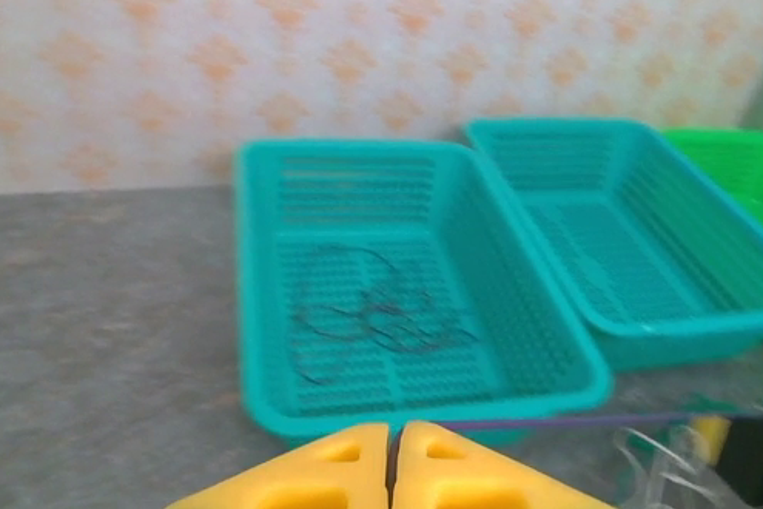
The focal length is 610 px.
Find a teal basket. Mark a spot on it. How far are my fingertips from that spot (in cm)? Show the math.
Where the fingertips would meet: pixel (388, 454), depth ≈ 9.4 cm
Teal basket: pixel (399, 301), depth ≈ 61.4 cm
Forward = object depth - fingertip depth = 61.4 - 9.4 = 52.0 cm
Right of the fingertips ≈ 1.8 cm
Down from the fingertips ≈ 3.8 cm
Distance = √(forward² + right² + down²) = √(52.0² + 1.8² + 3.8²) = 52.2 cm
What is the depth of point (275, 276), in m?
0.611
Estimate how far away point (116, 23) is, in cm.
59.0
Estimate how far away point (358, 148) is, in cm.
64.7
